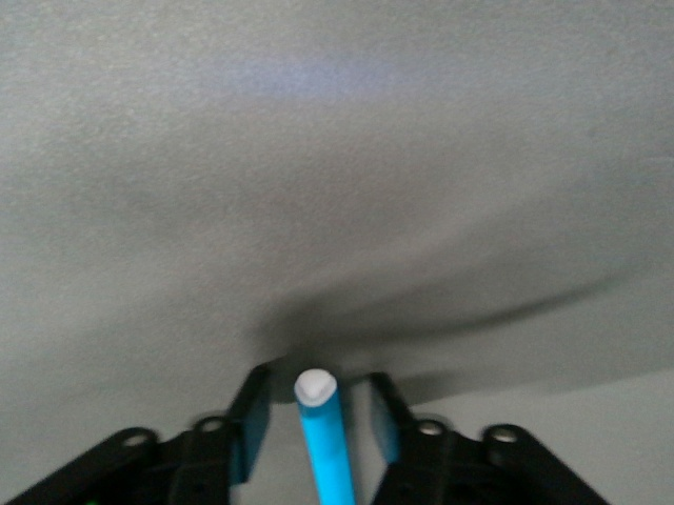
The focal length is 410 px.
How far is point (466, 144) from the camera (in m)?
0.106
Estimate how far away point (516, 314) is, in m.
0.125
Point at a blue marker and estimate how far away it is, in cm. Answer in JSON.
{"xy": [317, 394], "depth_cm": 13.3}
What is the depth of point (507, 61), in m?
0.096
